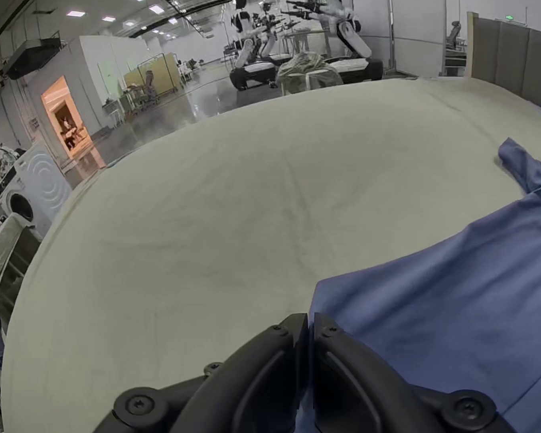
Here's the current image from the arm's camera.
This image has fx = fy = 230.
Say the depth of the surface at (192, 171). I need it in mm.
467 mm

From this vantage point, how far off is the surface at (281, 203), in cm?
31.2 cm

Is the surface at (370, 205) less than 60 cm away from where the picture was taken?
yes

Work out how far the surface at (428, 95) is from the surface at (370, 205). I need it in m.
0.609 m

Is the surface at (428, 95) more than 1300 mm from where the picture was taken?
no

